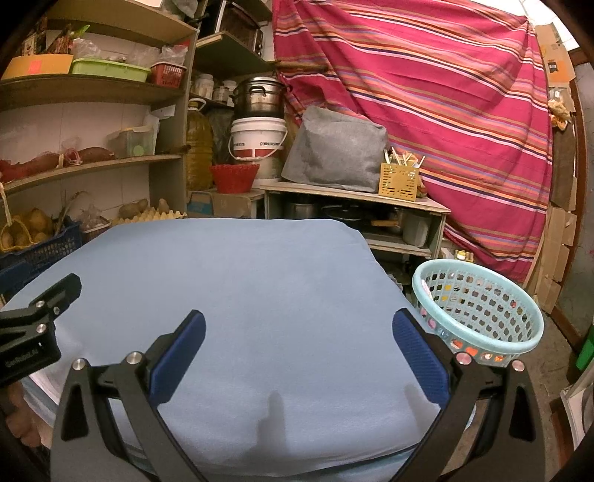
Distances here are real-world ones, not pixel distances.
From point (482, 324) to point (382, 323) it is 29.7 cm.
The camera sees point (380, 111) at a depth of 99.5 cm.
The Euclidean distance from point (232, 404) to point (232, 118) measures 127.3 cm.
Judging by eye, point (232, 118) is 107.6 cm from the camera.
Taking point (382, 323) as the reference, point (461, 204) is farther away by 75.0 cm.
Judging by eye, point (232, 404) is 14.2 cm from the camera.
